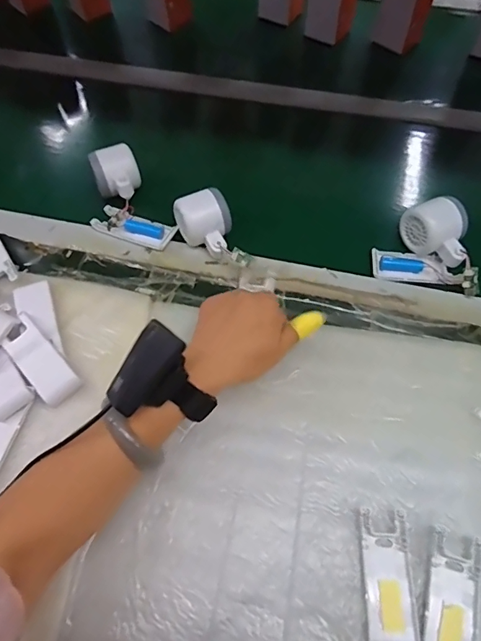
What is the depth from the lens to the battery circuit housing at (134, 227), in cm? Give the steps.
Edges: (92, 219), (169, 243)
Actual span parallel to the image plane ~ 10.1 cm
Span in the image = sqrt((169 - 92)**2 + (243 - 219)**2) = 81 px
Focal length ~ 440 px
Depth = focal length * actual span / span in the image = 440 * 10.1 / 81 = 54.9 cm
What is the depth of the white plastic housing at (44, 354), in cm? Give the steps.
Edges: (19, 315), (76, 390)
Actual span parallel to the image plane ~ 9.6 cm
Span in the image = sqrt((76 - 19)**2 + (390 - 315)**2) = 94 px
Depth = focal length * actual span / span in the image = 440 * 9.6 / 94 = 44.9 cm
